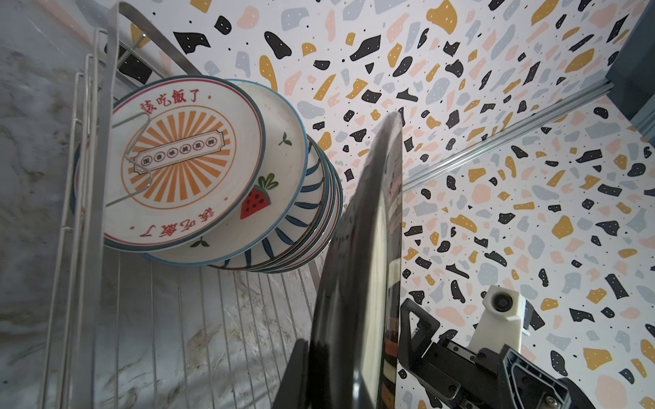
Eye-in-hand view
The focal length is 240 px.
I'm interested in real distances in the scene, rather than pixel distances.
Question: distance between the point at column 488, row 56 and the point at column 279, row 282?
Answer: ~645 mm

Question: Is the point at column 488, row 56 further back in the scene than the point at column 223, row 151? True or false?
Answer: true

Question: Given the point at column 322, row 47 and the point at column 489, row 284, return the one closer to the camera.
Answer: the point at column 322, row 47

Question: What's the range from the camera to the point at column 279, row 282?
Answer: ~496 mm

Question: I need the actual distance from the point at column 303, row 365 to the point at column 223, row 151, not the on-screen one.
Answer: ~209 mm

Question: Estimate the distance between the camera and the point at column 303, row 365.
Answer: ~76 mm

